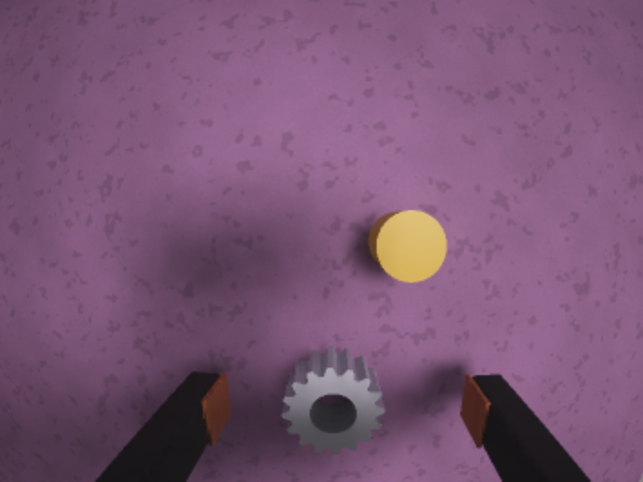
distance from the gear at column 328, row 417 to the cylinder at column 408, row 245 is roughly 69 mm
In the real scene, the surface at column 567, row 359 and the surface at column 585, row 8 are separated by 167 mm, point to point.
Taking the cylinder at column 408, row 245 as the reference, the surface at column 489, row 223 is farther away by 21 mm.
The distance from the camera to the gear at column 328, row 417 is 121 mm.
